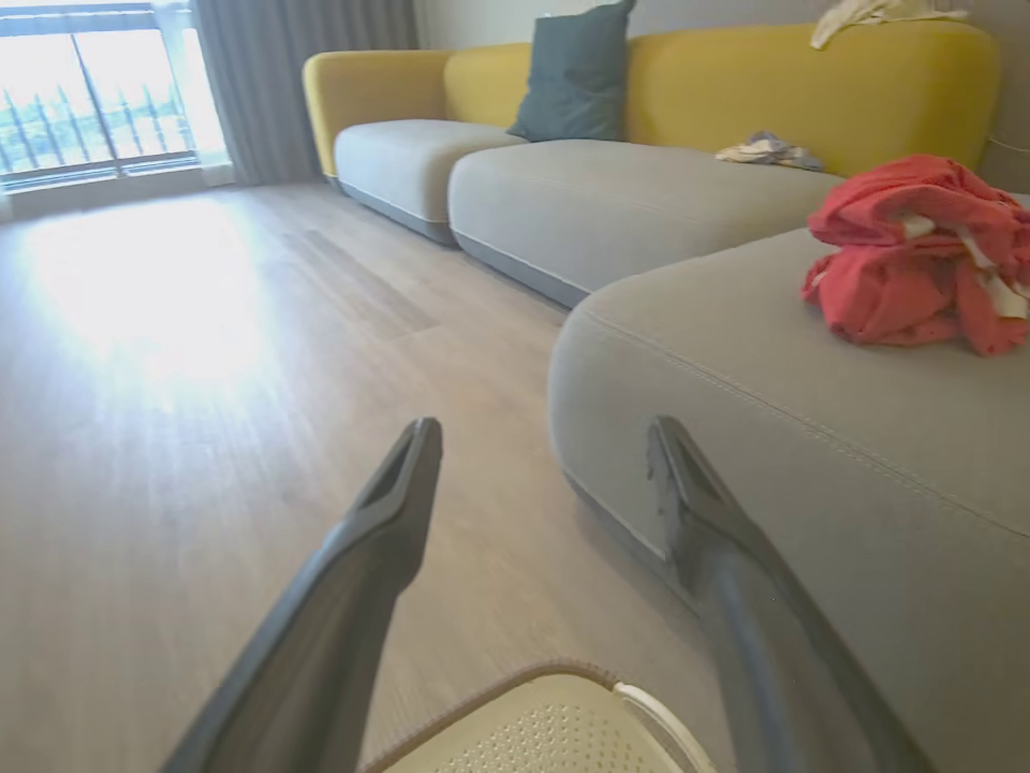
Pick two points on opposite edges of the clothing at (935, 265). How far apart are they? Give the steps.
Physical size: about 16.6 cm
Opposite edges: (929, 344), (945, 157)
Size in the image = sqrt((945 - 929)^2 + (344 - 157)^2) = 188 px
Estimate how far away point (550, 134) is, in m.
1.753
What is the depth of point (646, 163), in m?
1.247
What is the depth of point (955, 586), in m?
0.329
